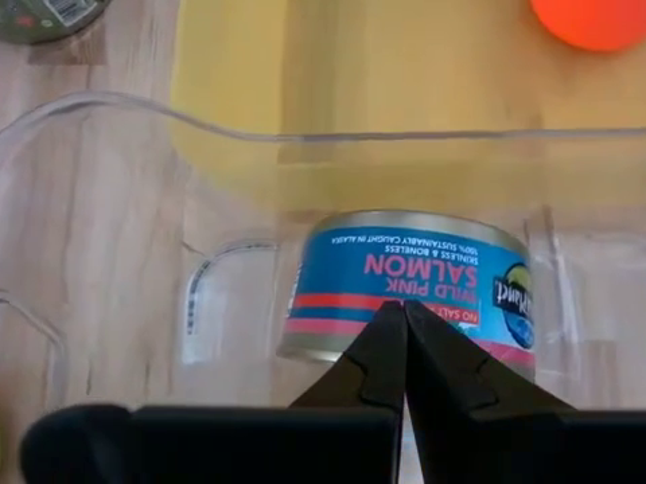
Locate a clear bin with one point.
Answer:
(90, 135)

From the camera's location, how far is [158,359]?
20.0cm

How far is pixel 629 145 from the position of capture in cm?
20.2

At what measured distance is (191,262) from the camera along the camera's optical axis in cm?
20.9

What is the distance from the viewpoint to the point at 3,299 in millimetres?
212

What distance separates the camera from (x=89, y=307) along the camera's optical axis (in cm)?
20.8

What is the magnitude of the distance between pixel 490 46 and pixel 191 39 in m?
0.155

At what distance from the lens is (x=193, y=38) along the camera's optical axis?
235 mm

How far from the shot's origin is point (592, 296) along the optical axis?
19.0cm

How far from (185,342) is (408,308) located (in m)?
0.133

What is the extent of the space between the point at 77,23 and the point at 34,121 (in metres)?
0.055

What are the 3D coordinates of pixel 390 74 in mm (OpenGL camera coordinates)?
(35, 85, -221)

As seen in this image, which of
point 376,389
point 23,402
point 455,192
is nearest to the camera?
point 376,389

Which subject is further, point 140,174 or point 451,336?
point 140,174

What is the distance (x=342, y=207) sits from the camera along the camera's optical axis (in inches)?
8.02

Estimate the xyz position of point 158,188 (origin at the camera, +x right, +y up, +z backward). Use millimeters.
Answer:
(-79, 26, -218)

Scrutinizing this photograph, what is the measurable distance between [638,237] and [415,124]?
0.390 feet

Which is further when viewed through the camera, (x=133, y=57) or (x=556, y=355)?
(x=133, y=57)
